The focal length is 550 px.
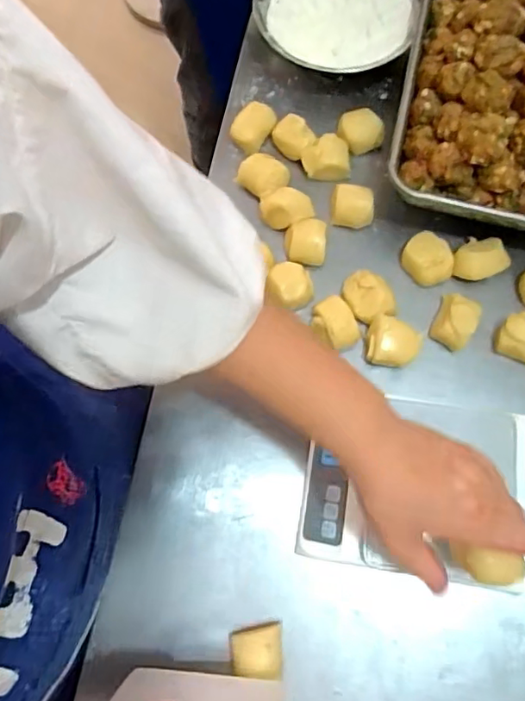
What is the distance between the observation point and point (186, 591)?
499 millimetres

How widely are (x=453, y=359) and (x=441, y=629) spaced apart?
23.4cm

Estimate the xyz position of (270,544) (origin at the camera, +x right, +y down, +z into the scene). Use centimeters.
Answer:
(0.8, 17.0, 50.2)

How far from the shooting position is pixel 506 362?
52.6 centimetres

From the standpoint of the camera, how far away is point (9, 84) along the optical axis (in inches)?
8.46

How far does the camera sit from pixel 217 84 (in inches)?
34.43

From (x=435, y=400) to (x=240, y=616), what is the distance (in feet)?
0.83

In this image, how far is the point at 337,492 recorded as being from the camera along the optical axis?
1.589 ft

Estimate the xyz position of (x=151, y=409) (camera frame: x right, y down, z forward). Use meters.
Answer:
(-0.106, 0.056, 0.539)

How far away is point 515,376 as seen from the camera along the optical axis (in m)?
0.52

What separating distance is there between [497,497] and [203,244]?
267mm

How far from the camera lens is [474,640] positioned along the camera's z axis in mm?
470

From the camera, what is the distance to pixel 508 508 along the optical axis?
0.38 m

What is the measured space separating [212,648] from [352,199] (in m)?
0.43

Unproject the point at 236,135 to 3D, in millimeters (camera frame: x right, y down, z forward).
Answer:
(-28, -237, 589)

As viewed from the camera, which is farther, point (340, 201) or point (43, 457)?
point (340, 201)

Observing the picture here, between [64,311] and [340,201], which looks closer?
[64,311]

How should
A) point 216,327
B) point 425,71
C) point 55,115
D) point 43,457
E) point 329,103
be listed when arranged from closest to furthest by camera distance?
point 55,115, point 216,327, point 43,457, point 425,71, point 329,103

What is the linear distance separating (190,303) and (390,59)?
42.9cm

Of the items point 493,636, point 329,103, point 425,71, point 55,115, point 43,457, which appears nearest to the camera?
point 55,115

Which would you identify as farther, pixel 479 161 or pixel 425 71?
pixel 425 71

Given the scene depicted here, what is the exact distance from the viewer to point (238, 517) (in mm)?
509

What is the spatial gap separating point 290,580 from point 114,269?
329 millimetres
